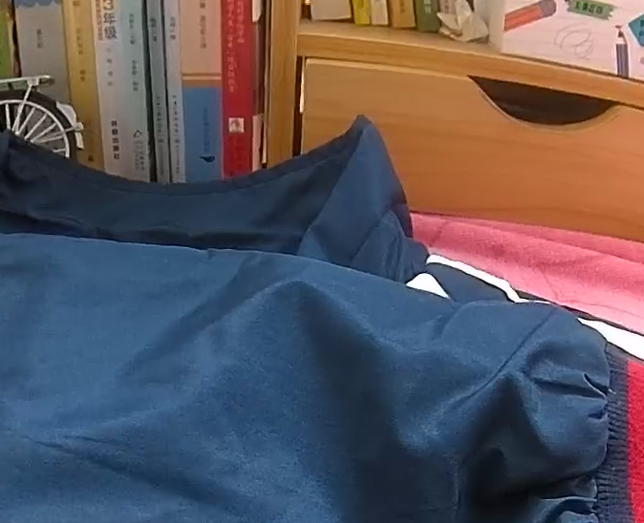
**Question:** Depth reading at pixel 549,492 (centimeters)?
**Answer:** approx. 15.1cm

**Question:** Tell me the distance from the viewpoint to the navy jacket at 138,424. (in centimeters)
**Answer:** approx. 15.1cm

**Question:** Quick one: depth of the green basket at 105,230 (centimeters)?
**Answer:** I can't spot any green basket.

